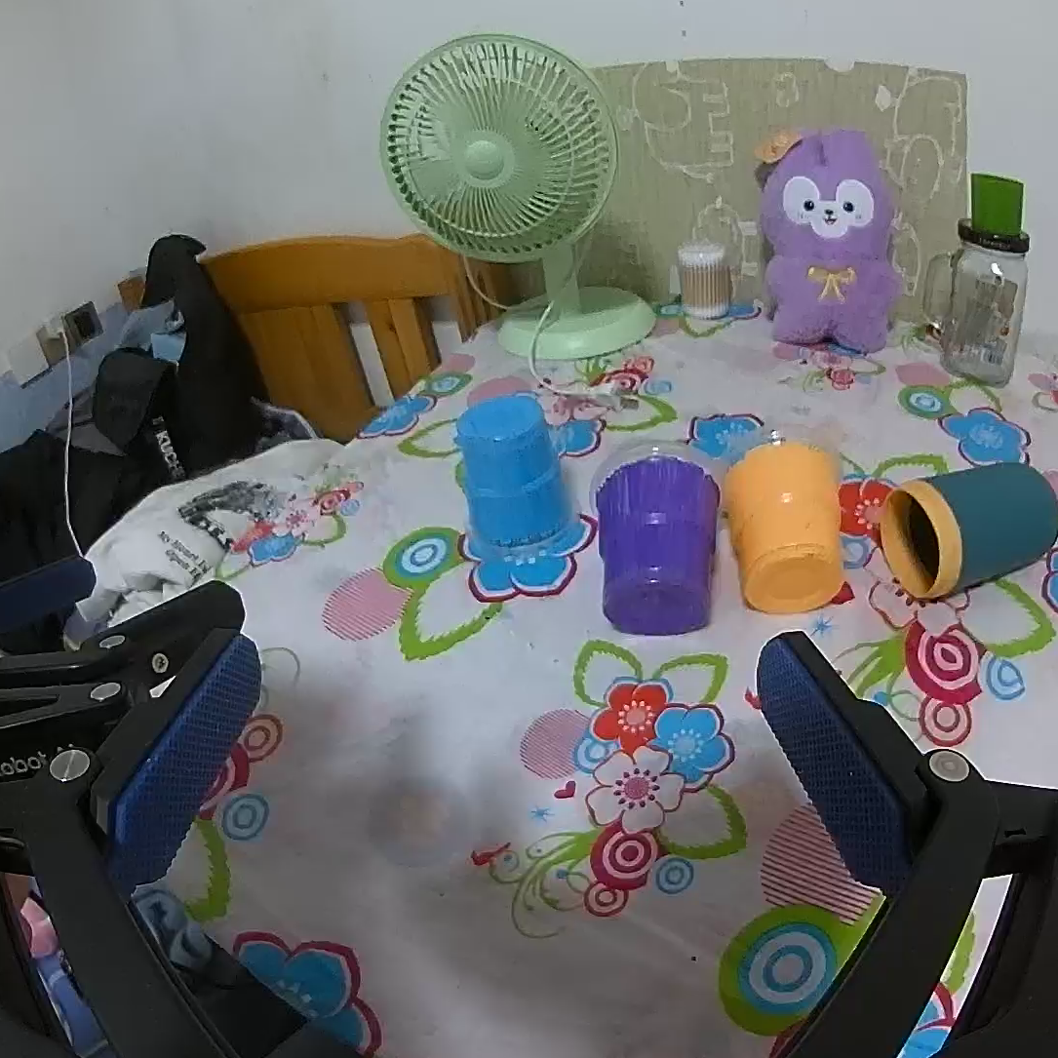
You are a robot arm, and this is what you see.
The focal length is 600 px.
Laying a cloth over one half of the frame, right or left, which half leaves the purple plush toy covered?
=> right
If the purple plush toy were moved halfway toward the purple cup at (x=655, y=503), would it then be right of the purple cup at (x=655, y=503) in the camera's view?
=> yes
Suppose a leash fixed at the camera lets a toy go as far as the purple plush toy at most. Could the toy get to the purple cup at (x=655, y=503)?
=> yes
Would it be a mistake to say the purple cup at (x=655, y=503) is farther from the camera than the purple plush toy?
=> yes
